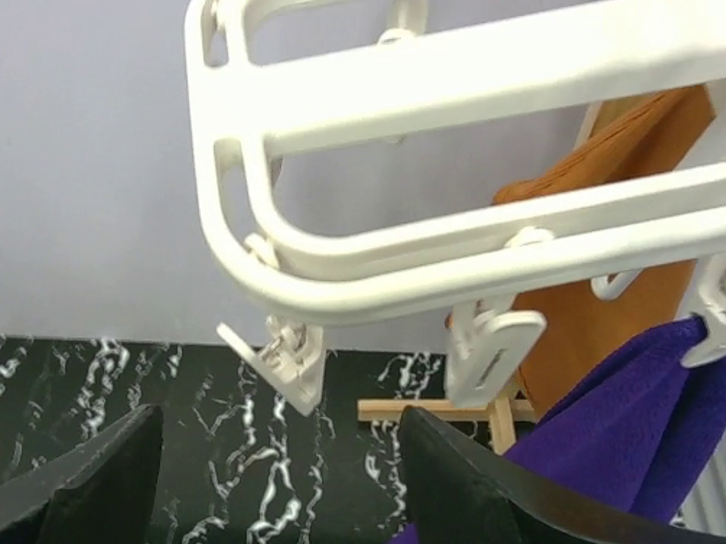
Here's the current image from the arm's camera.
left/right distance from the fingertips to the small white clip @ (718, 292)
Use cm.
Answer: Roughly 12.4 centimetres to the right for the small white clip @ (718, 292).
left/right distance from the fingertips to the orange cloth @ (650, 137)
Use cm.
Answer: Roughly 16.1 centimetres to the right for the orange cloth @ (650, 137).
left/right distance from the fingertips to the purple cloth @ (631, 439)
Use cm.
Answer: Roughly 13.2 centimetres to the right for the purple cloth @ (631, 439).
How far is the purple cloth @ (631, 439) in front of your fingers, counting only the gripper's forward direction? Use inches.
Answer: 1.1 inches.
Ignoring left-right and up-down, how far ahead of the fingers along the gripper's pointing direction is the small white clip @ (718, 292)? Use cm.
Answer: It's 3.1 centimetres.
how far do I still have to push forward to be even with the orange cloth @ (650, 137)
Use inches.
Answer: 5.7 inches in the pointing direction.
